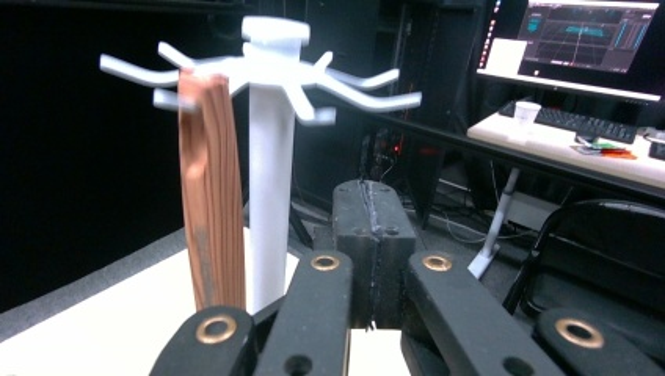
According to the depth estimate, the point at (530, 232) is 6.0 feet from the camera.
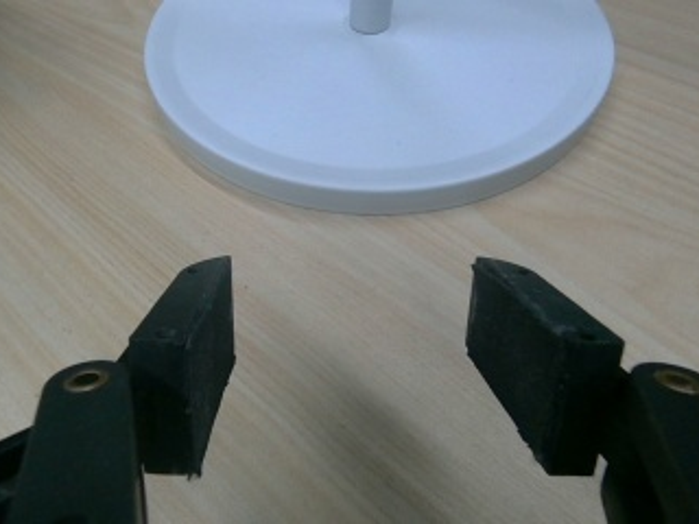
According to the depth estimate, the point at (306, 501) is 0.4 feet from the camera.
